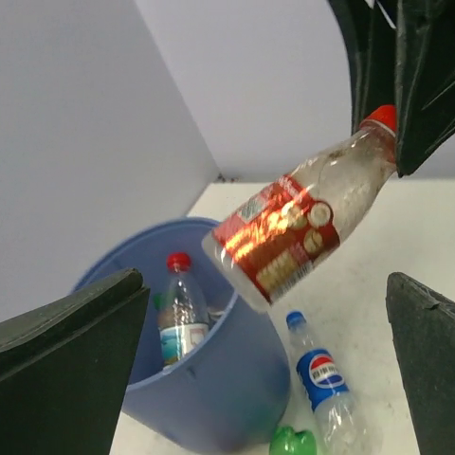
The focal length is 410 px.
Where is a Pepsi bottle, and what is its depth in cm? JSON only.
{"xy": [342, 422], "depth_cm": 52.4}
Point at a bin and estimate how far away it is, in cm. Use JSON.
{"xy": [210, 402], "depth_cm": 44.5}
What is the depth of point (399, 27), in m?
0.22
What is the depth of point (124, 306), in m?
0.13
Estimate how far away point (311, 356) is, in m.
0.59
